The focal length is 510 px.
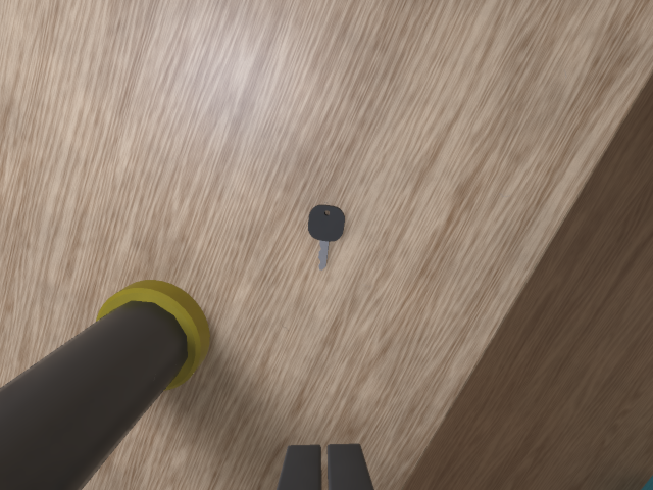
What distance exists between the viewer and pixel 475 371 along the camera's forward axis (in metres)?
1.106

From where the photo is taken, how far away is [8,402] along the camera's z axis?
0.254 meters

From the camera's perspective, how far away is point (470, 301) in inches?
14.81

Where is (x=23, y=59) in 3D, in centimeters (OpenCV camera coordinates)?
(-22.6, -13.8, 38.2)

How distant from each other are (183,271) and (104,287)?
0.072 meters

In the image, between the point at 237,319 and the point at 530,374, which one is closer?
the point at 237,319

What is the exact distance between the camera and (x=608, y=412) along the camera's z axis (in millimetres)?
1083

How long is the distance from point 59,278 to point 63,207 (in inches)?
2.42

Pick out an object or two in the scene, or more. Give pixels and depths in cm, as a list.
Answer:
- key (325,228): 37.5 cm

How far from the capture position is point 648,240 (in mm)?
979

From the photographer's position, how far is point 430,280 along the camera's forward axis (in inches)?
14.83

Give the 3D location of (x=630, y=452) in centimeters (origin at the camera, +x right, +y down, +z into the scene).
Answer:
(65.2, 44.6, 109.9)

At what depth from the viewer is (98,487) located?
1.579ft

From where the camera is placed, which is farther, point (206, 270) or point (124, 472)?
point (124, 472)

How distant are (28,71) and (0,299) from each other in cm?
19.5

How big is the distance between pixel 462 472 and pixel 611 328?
1.521 feet

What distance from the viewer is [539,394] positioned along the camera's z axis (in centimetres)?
109.7

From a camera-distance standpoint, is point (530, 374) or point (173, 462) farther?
point (530, 374)
